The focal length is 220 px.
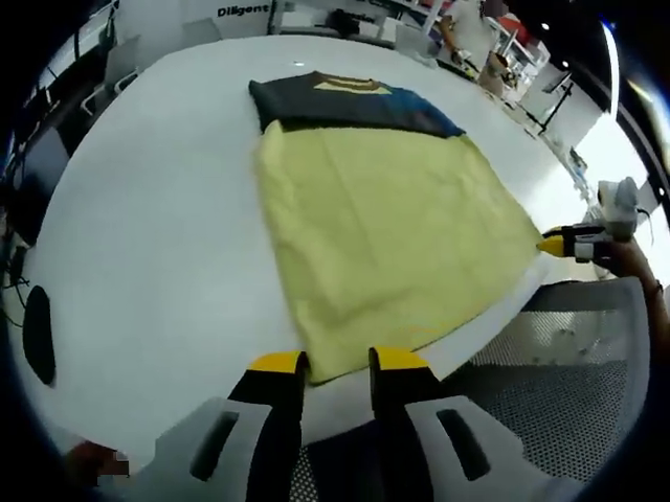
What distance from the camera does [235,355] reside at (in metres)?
0.111

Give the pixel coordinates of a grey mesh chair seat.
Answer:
(544, 356)

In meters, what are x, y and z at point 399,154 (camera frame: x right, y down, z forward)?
(0.068, -0.111, 0.234)

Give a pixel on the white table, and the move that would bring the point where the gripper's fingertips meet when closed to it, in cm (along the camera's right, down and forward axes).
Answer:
(157,241), offset (-13.8, -5.8, 0.4)

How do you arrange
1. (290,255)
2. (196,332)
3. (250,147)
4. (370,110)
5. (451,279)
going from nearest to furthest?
(196,332) < (290,255) < (451,279) < (250,147) < (370,110)

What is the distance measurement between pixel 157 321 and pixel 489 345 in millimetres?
258

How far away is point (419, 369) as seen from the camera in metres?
0.081

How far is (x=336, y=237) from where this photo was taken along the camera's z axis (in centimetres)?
16.2

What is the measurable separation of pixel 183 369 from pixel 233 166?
0.169 m

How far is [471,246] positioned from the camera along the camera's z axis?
19.4cm

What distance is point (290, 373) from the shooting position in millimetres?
84

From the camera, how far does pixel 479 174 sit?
0.271 m

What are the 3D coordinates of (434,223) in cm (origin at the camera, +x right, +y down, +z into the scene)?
(8.9, -2.5, 19.4)

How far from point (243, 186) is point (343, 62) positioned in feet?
1.661

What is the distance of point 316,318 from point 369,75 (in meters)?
0.509

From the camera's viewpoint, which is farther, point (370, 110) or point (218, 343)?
point (370, 110)

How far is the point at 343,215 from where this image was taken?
0.173 meters

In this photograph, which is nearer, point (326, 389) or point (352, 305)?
point (326, 389)

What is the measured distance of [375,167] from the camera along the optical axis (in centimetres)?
21.1

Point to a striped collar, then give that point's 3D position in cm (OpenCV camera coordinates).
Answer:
(361, 83), at (4.0, -31.7, 33.2)
